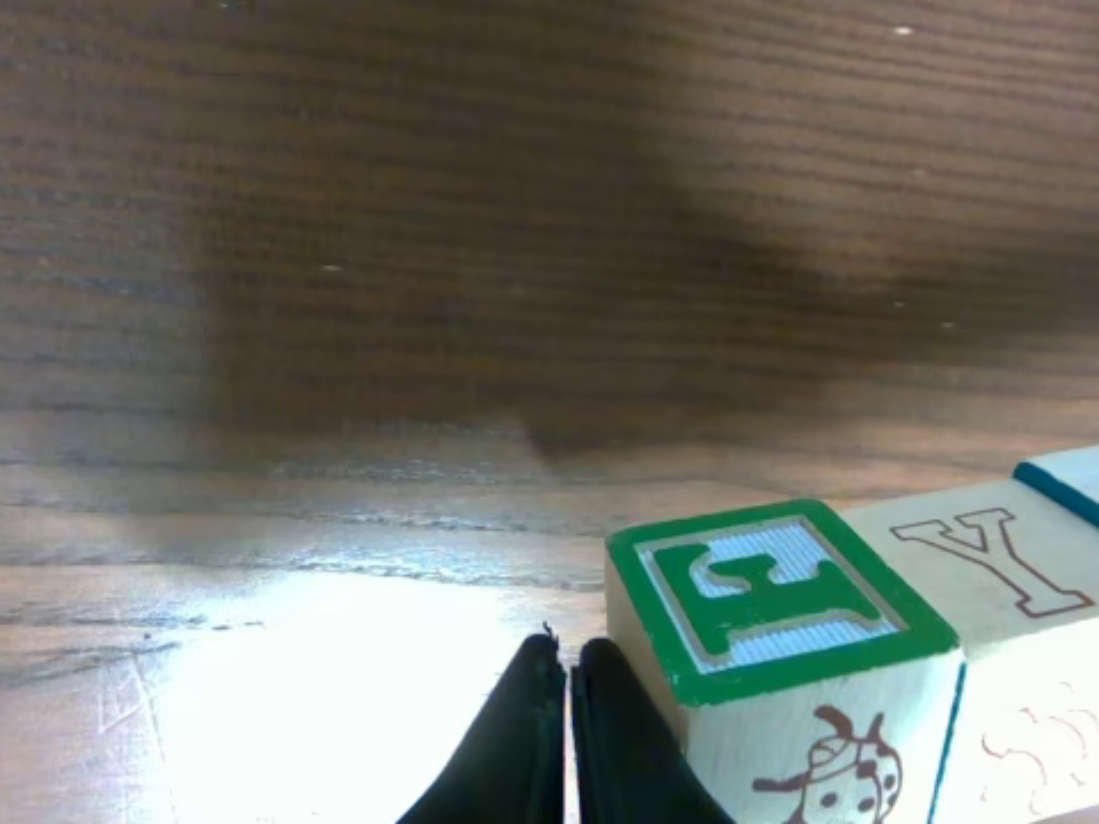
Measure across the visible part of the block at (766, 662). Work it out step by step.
Real size ≈ 3.4 cm
Edges: (630, 662), (960, 662)
Apparent size = 960 - 630 = 330 px
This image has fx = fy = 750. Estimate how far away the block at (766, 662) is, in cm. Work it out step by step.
Depth = focal length × real size / apparent size = 750 × 3.4 / 330 = 7.7 cm
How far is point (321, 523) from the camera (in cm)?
12.5
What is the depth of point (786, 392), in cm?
14.6
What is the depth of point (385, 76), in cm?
11.6
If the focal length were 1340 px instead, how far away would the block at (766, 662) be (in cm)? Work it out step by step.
Depth = focal length × real size / apparent size = 1340 × 3.4 / 330 = 13.8 cm
